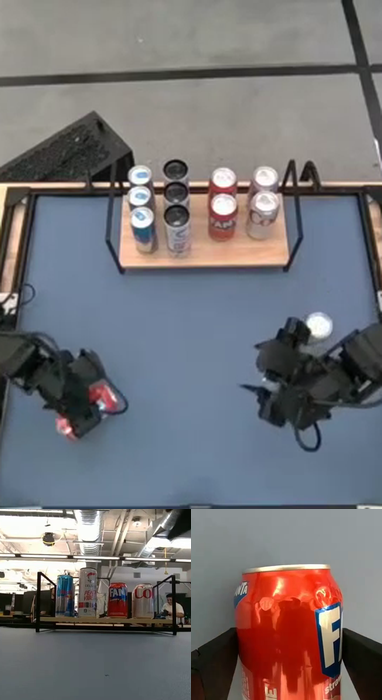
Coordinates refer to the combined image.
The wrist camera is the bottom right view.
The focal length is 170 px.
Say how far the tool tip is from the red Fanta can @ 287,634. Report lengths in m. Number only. 0.027
